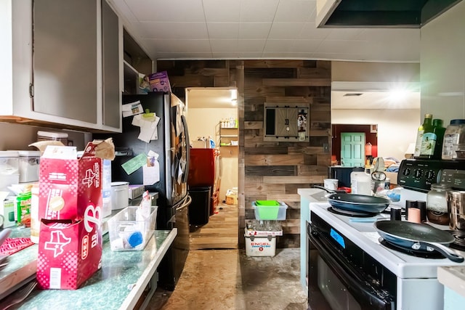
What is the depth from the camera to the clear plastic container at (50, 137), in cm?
162.0
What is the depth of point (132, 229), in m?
0.978
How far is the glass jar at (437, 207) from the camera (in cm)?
113.6
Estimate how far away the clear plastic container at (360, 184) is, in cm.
169.1
